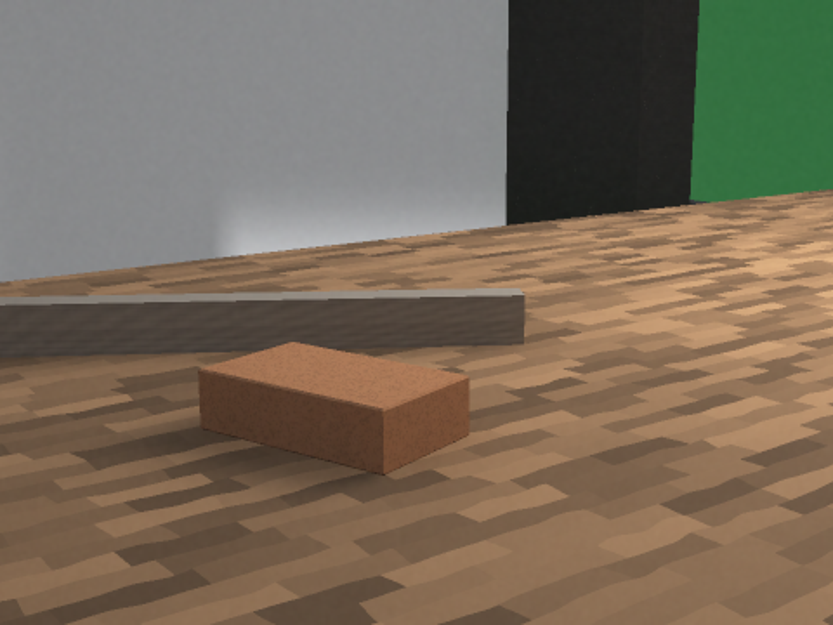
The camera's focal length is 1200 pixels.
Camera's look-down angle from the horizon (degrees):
13
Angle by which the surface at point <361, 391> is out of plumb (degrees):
90
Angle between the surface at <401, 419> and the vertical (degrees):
0
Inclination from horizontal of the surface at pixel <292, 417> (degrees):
90
